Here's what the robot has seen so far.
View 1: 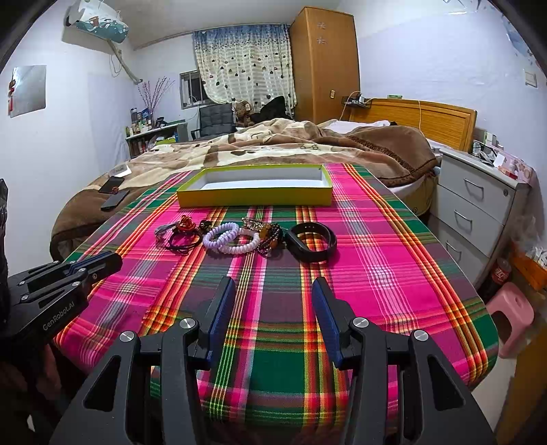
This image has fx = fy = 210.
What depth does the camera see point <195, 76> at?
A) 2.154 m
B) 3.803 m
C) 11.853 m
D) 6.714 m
A)
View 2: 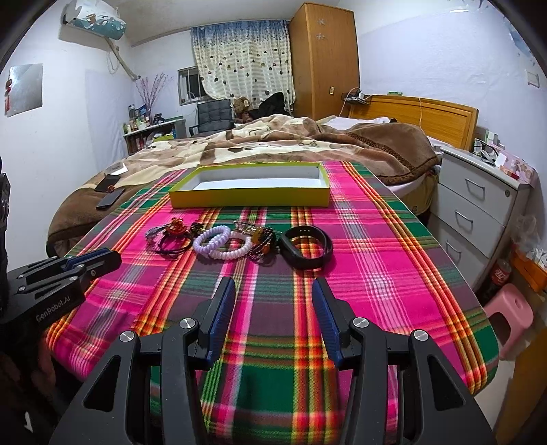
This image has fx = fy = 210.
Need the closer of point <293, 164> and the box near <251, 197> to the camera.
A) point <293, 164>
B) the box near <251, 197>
B)
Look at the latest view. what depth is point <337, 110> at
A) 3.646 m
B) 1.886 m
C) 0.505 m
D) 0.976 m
B)
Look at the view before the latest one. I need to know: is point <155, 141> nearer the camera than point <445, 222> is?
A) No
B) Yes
A)
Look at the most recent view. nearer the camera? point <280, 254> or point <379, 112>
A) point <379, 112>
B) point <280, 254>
B)
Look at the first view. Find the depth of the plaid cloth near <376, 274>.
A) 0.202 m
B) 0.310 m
A)
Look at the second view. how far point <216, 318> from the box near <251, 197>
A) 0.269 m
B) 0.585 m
A)
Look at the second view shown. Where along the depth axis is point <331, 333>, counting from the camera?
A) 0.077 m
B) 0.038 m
A)
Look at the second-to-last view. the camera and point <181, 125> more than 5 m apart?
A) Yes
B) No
B)
